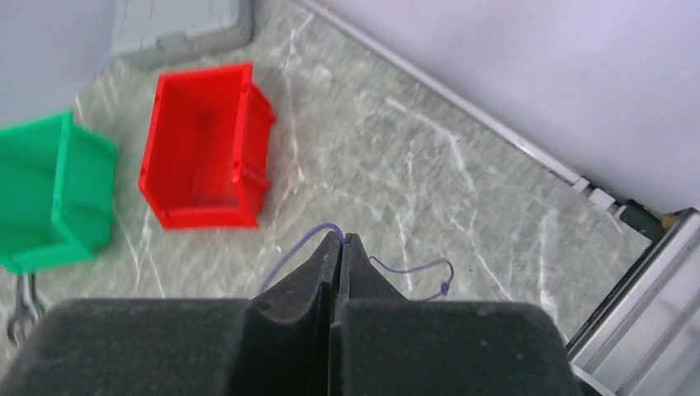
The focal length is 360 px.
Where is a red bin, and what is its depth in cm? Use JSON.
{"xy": [202, 181], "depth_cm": 45.6}
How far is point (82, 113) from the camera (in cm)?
53.8
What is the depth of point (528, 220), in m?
0.369
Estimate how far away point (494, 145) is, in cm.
39.8
